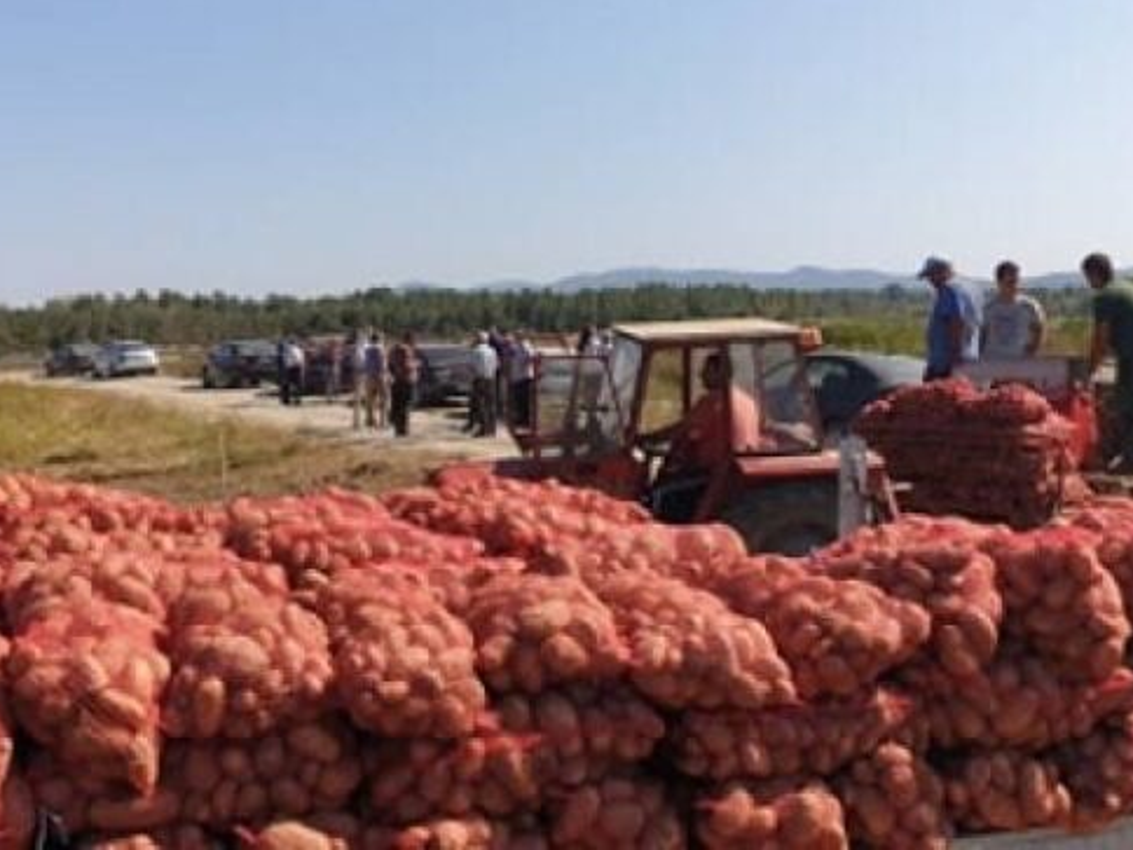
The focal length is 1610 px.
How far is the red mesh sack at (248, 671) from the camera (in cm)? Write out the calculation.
Edges: (171, 665), (333, 665)
Real size ≈ 28.5 cm
Size in the image = 333 - 171 = 162 px
Depth = focal length · real size / size in the image = 1610 · 28.5 / 162 = 283.2 cm
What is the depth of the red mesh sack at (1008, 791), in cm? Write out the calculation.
Edges: (946, 800), (1070, 791)
Real size ≈ 24.3 cm
Size in the image = √((1070 - 946)² + (800 - 791)²) = 124 px
Depth = focal length · real size / size in the image = 1610 · 24.3 / 124 = 315.5 cm
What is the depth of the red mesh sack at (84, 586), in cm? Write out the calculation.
Edges: (2, 593), (162, 587)
Real size ≈ 33.2 cm
Size in the image = √((162 - 2)² + (593 - 587)²) = 160 px
Depth = focal length · real size / size in the image = 1610 · 33.2 / 160 = 334.1 cm
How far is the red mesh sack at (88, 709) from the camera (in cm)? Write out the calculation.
Edges: (88, 599), (88, 785)
Real size ≈ 31.1 cm
Size in the image = 785 - 599 = 186 px
Depth = focal length · real size / size in the image = 1610 · 31.1 / 186 = 269.2 cm
